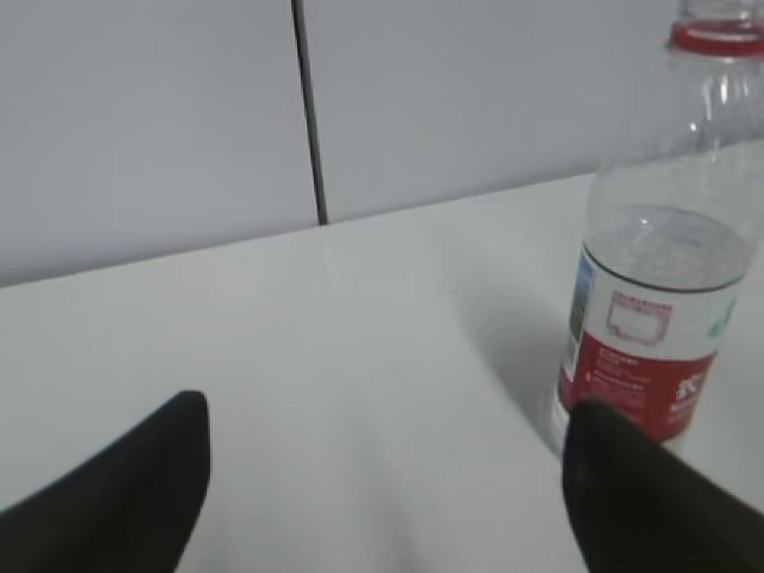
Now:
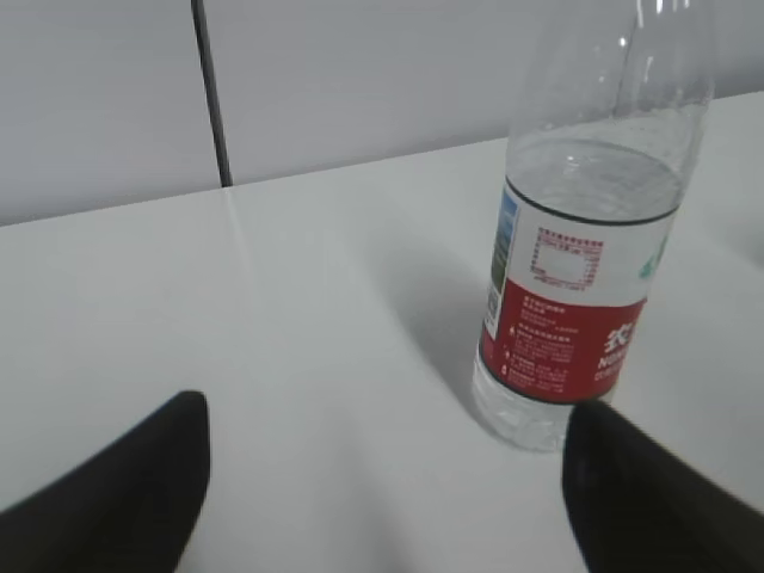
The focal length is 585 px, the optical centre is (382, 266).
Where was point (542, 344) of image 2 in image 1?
[616, 390]
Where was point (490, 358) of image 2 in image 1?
[567, 398]
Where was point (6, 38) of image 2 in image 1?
[146, 101]
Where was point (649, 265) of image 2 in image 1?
[717, 326]
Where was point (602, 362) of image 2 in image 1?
[673, 408]
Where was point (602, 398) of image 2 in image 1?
[672, 438]
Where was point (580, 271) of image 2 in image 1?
[652, 330]
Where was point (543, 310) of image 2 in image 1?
[618, 361]
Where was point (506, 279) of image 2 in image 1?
[583, 332]
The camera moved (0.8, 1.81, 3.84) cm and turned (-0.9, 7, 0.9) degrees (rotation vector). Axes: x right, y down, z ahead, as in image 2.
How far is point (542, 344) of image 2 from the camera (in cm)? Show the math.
Match in image 1: (616, 390)
Lens distortion: small
With the camera's turn undone = (616, 390) rotated by (0.9, -7, -0.9) degrees = (538, 373)
Shift in y = 373 − 344 = 29 px
Pixels from centre = 373 − 266 = 107 px
Depth = (focal length × move down − pixels from centre × move ahead) ÷ shift = (585 × 1.81 − 107 × 3.84) ÷ 29 = (1058.85 − 410.88) ÷ 29 = 647.97 ÷ 29 = 22.3 cm
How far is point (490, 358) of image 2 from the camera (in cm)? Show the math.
Match in image 1: (567, 398)
Lens distortion: small
With the camera's turn undone = (567, 398) rotated by (0.9, -7, -0.9) degrees = (492, 382)
Shift in y = 382 − 358 = 24 px
Pixels from centre = 382 − 266 = 116 px
Depth = (focal length × move down − pixels from centre × move ahead) ÷ shift = (585 × 1.81 − 116 × 3.84) ÷ 24 = (1058.85 − 445.44) ÷ 24 = 613.41 ÷ 24 = 25.6 cm
